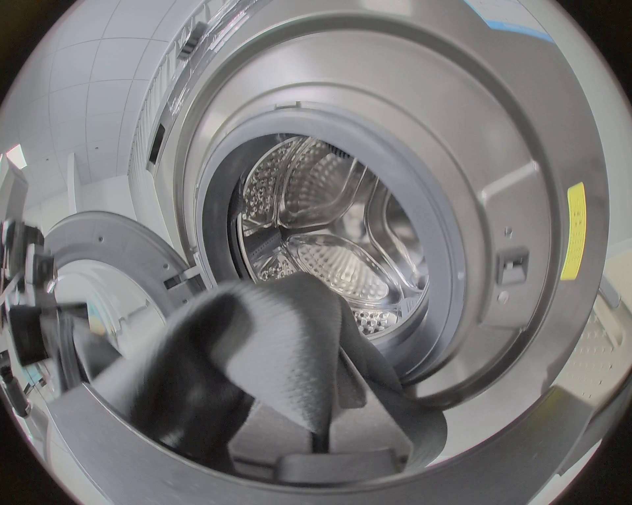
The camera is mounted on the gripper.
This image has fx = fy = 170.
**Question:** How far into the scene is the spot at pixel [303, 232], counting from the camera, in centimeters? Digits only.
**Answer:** 50.3

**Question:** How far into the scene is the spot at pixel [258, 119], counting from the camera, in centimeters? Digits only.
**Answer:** 11.2

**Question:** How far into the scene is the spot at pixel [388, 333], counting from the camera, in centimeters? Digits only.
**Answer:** 20.8

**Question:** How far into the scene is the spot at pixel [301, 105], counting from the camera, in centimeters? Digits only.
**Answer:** 9.5

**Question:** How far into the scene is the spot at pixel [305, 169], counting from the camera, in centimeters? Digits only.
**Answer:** 43.2

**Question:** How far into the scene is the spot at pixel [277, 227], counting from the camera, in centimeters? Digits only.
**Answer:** 52.8

